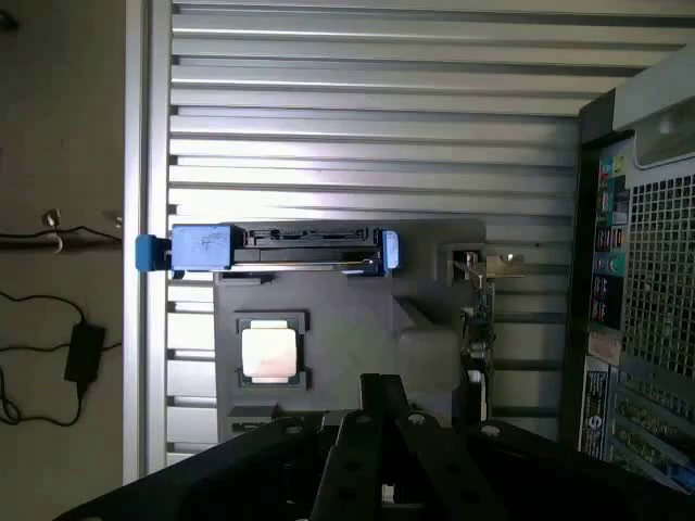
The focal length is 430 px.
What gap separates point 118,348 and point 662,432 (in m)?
1.266

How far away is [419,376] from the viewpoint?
0.663ft

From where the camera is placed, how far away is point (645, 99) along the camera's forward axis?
25.2 cm

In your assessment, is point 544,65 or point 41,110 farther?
point 41,110

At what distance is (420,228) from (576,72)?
17.6 centimetres

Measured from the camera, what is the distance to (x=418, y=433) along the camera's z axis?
0.329 feet

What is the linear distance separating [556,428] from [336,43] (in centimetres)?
36.2

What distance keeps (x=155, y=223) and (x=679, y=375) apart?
37.4 centimetres

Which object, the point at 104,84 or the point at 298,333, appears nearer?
the point at 298,333

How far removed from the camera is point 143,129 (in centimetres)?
34.8

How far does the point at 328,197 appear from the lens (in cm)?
34.5

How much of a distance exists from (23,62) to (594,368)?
1.535 meters

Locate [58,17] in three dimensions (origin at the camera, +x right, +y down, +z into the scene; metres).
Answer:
(-0.801, -0.688, 1.174)

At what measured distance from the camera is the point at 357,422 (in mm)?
107

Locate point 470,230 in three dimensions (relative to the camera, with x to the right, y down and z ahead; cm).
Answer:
(9.8, -2.8, 33.8)

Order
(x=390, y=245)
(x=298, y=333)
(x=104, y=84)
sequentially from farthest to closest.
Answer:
(x=104, y=84), (x=298, y=333), (x=390, y=245)

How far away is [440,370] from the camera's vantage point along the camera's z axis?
20.1cm

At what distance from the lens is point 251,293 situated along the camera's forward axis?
34.0cm

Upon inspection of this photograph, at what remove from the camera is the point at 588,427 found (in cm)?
33.0

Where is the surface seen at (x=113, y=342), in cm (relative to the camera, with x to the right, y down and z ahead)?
(-65.8, 21.7, 119.8)

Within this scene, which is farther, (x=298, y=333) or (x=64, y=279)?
(x=64, y=279)

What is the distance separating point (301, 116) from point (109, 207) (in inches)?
41.52

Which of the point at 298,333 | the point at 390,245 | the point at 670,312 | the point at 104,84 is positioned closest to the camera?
the point at 390,245
